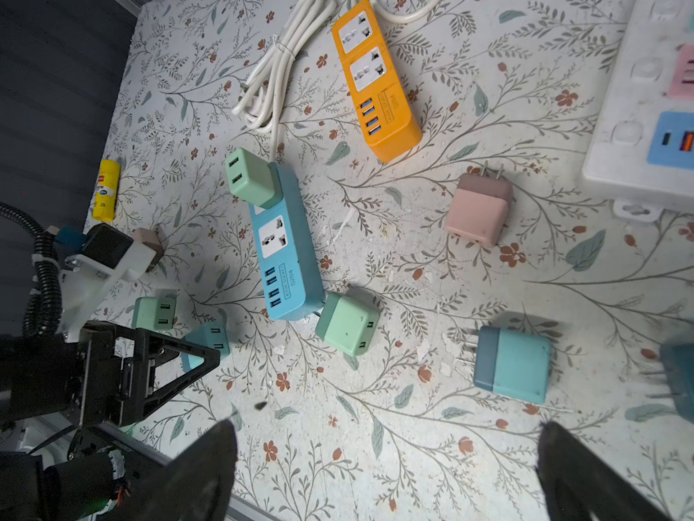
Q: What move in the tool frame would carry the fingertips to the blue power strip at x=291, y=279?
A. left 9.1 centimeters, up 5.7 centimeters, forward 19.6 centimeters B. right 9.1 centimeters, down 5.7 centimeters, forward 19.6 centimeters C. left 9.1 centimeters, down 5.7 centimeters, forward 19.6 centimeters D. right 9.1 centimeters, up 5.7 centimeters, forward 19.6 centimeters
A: C
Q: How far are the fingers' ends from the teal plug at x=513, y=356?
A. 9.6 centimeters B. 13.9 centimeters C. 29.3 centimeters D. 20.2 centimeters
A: B
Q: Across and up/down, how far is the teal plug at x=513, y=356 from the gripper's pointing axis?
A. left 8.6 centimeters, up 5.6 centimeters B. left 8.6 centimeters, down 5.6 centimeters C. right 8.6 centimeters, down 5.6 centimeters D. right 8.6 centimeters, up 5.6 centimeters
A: C
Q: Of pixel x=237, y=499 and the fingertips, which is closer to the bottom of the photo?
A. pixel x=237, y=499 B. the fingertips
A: A
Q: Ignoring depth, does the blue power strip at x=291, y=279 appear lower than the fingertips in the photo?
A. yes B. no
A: B
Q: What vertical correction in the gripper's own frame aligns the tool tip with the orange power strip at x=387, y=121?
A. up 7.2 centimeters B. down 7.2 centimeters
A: A
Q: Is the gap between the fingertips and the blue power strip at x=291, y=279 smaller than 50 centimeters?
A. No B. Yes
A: B
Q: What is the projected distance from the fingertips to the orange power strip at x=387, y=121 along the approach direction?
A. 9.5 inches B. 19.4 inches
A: A
